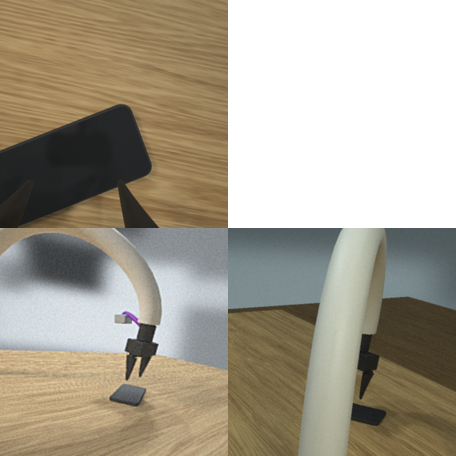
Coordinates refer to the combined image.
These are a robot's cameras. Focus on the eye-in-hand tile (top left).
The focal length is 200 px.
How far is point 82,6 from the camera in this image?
6.57 inches

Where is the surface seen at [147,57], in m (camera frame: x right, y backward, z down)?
(0.029, -0.179, -0.051)

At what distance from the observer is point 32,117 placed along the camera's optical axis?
16.7 cm

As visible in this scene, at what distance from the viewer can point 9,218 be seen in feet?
0.302

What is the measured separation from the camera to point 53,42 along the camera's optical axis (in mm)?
165

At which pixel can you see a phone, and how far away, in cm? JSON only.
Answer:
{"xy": [69, 162], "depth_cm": 16.7}

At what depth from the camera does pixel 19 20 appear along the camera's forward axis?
0.160 metres

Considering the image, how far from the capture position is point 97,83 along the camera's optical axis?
174 mm

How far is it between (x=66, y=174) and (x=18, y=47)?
0.119 meters

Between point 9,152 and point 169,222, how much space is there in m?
0.163

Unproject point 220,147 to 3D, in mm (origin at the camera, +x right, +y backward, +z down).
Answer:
(99, -196, 31)

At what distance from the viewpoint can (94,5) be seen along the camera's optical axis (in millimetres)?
169

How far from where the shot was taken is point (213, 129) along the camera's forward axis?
0.193 meters

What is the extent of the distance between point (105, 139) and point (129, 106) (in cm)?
3.6
